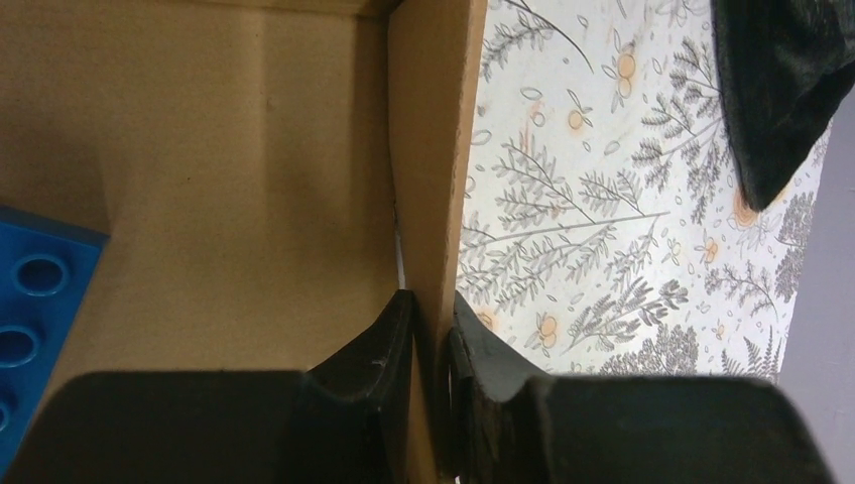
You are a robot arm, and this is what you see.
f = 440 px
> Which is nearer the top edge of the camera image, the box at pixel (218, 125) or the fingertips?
the box at pixel (218, 125)
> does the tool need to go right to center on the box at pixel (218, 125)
no
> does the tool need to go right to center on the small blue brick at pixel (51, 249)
no
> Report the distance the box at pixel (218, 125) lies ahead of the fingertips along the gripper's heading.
approximately 2.3 centimeters
